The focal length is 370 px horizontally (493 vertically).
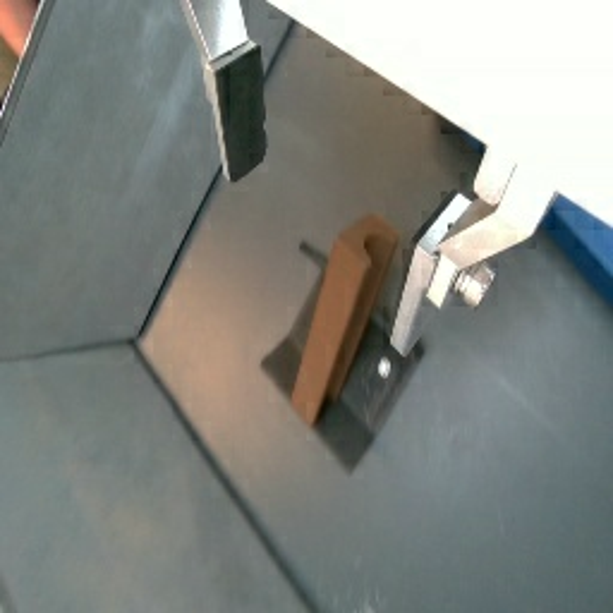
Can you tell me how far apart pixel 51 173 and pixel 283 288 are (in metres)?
0.280

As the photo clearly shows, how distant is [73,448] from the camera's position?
1.386ft

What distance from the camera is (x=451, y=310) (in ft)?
1.131

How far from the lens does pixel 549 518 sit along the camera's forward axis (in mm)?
305

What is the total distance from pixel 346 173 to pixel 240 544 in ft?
1.034

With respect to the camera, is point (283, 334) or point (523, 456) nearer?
point (523, 456)

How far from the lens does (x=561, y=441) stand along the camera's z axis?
30.5cm

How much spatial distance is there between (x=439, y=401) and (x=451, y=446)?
32 mm

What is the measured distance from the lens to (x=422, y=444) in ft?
1.143

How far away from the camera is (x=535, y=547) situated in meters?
0.308

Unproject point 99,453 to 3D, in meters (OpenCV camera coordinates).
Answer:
(-0.228, 0.126, 0.423)

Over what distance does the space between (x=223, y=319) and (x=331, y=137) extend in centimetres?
19.8

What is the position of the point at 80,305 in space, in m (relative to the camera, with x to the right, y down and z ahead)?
(-0.275, -0.001, 0.465)

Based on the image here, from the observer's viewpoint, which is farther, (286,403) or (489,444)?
(286,403)

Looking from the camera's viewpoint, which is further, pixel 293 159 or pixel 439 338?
pixel 293 159

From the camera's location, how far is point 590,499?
29.6cm

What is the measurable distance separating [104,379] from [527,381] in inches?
18.37

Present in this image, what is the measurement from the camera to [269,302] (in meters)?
0.421

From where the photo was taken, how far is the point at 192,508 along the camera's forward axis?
0.406 meters

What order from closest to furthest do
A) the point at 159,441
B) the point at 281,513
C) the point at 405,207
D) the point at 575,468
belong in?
the point at 575,468, the point at 405,207, the point at 281,513, the point at 159,441

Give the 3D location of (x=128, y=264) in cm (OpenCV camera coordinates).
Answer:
(-21.3, -3.9, 46.2)

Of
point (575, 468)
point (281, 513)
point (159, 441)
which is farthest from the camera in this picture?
point (159, 441)

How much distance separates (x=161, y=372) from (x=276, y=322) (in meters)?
0.171
